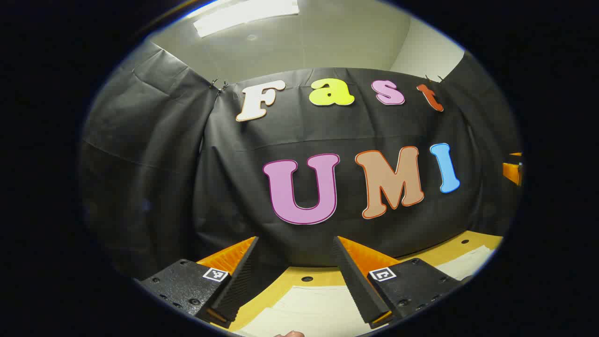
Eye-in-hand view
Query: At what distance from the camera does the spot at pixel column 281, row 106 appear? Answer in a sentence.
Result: The camera is separated from the spot at pixel column 281, row 106 by 27.2 in.
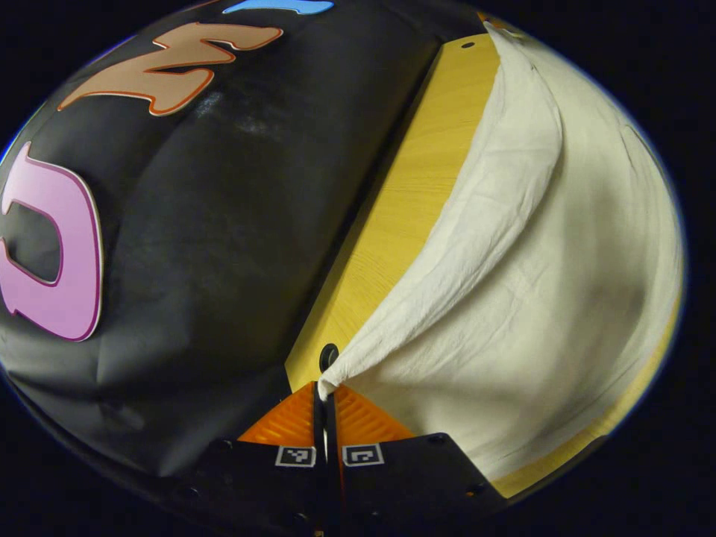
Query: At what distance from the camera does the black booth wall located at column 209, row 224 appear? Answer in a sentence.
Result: The camera is separated from the black booth wall located at column 209, row 224 by 10.6 in.
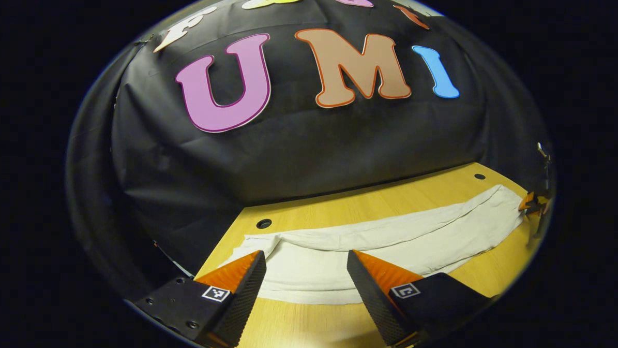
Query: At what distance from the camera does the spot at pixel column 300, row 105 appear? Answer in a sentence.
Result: The camera is separated from the spot at pixel column 300, row 105 by 15.7 in.
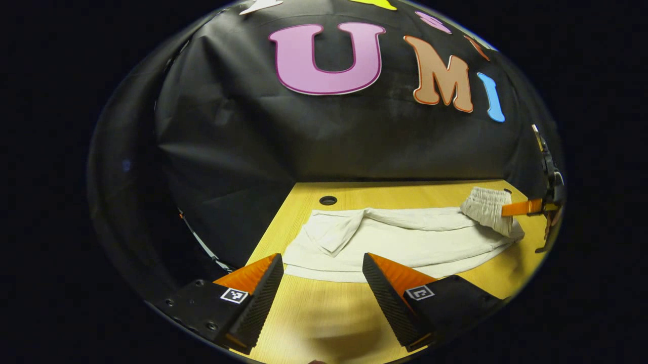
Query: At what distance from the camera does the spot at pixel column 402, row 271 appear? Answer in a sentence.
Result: The camera is separated from the spot at pixel column 402, row 271 by 3.7 in.
